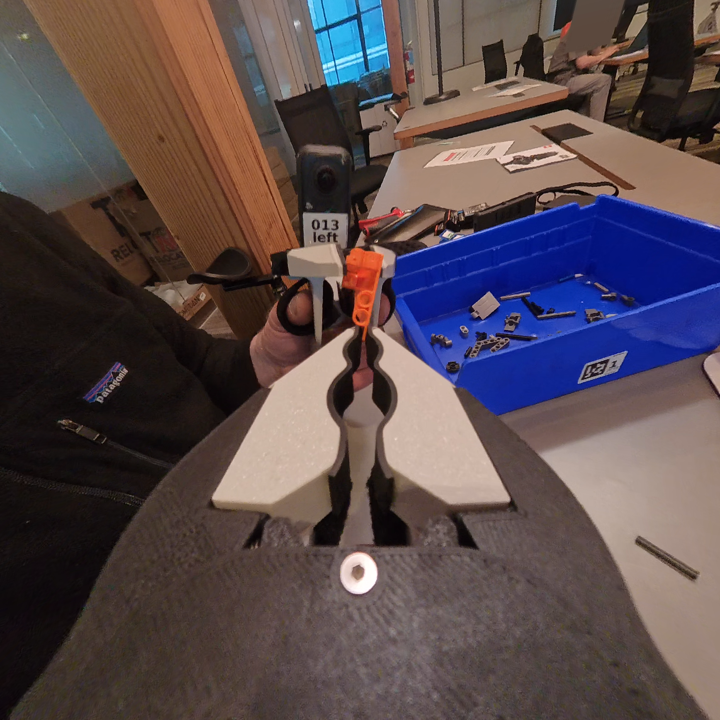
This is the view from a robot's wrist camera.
depth check: the small orange plastic building-block assembly at pixel [361, 275] beyond the thin dark rod at pixel [666, 557]?
no
The open blue plastic bin at pixel [534, 373] is how far from the camera?
26.9 cm
Depth to the spot at [516, 97], please.
143.8 cm
does the spot at [354, 479] sit closer to the lens than the spot at [233, 468] does
no
How far from the camera would you say the spot at [488, 221] is?
59.0 cm
distance the spot at [252, 92] and the open blue plastic bin at pixel [534, 373]
459.0 cm
How far from the camera would you say the spot at [636, 404] is?
28.9 cm
depth from camera for the spot at [252, 92]
346.9 cm
